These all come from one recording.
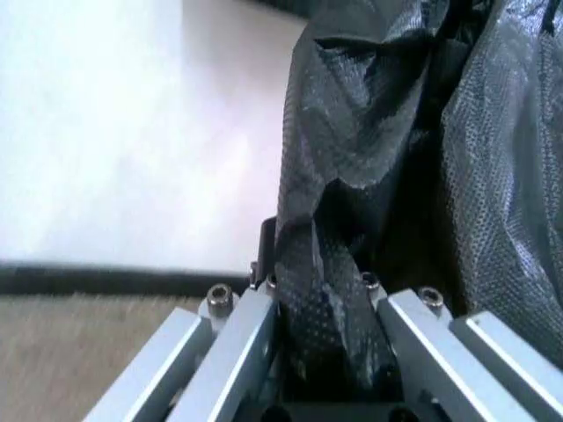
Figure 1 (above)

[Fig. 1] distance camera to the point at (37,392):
38 centimeters
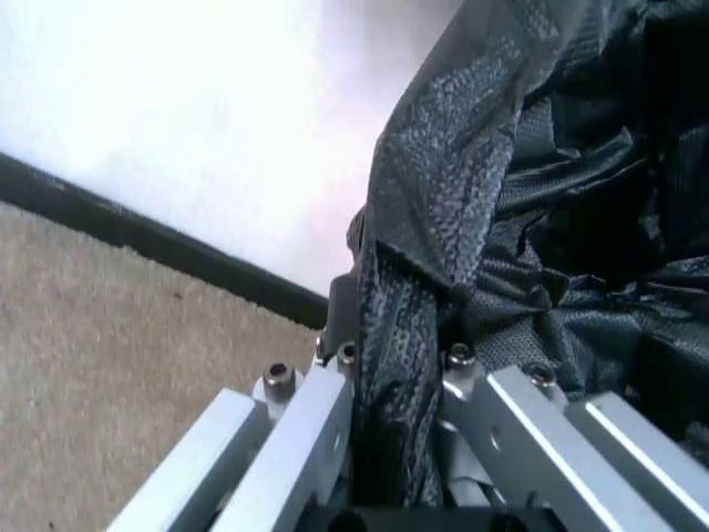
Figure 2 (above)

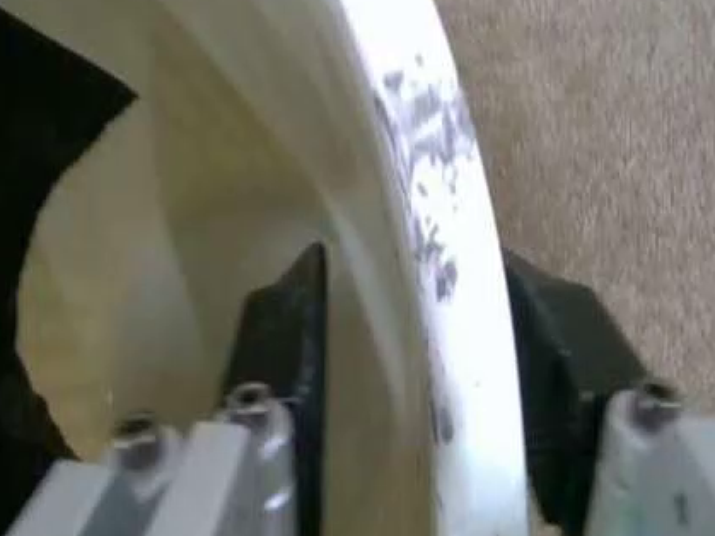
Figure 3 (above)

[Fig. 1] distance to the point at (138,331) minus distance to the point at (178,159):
8 centimeters
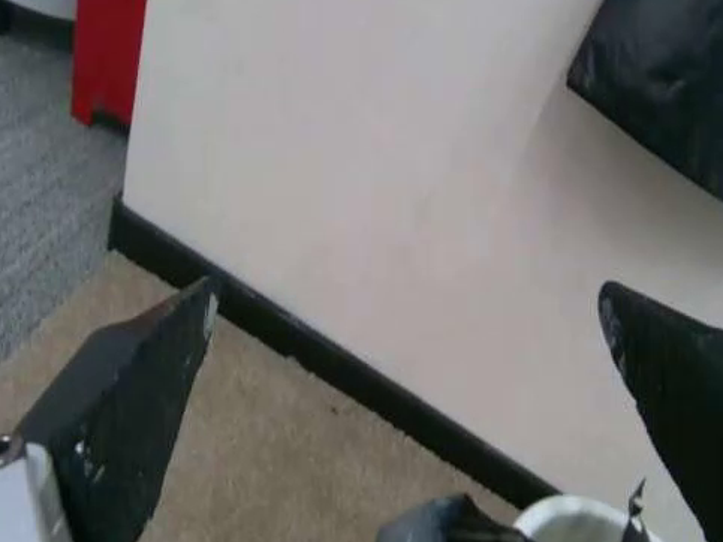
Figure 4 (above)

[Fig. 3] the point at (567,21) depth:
34 centimeters
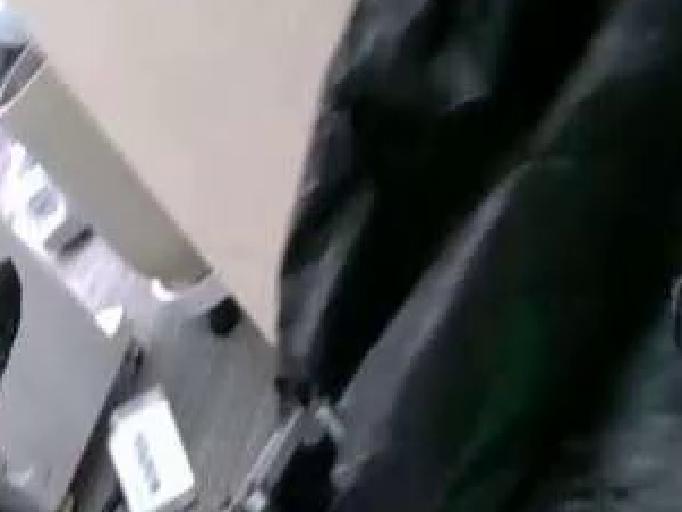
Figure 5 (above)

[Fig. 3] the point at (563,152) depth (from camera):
33 centimeters
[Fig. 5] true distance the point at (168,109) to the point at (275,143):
11 centimeters
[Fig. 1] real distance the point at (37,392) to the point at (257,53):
45 centimeters
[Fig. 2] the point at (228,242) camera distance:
46 centimeters
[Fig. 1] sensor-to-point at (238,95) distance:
38 centimeters
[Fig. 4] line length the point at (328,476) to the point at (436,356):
18 centimeters
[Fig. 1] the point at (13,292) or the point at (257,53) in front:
The point at (257,53)
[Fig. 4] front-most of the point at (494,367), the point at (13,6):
The point at (494,367)
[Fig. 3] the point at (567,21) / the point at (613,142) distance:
6 centimeters
